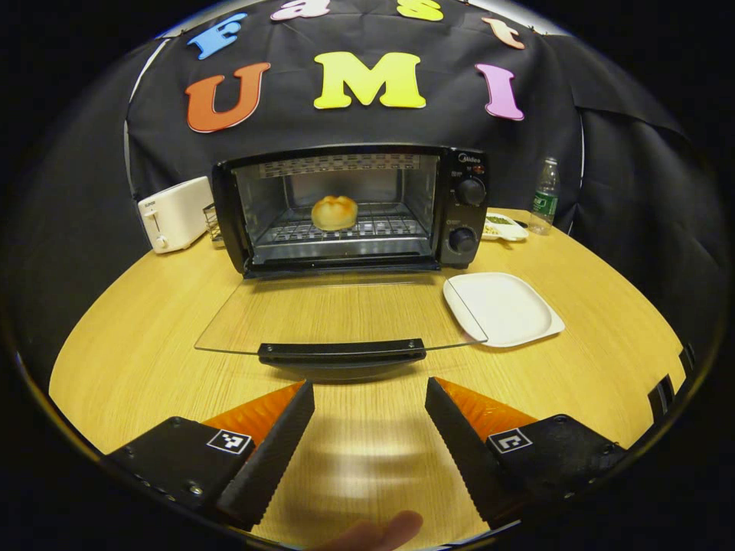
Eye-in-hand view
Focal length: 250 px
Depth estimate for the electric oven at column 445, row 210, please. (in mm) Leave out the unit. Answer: 270
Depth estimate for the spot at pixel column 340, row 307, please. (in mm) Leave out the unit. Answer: 284
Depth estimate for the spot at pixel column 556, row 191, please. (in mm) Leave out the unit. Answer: 386
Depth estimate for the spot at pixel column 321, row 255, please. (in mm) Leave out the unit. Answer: 322
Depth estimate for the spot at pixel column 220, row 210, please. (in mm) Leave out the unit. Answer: 255
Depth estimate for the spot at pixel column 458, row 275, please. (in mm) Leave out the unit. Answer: 330
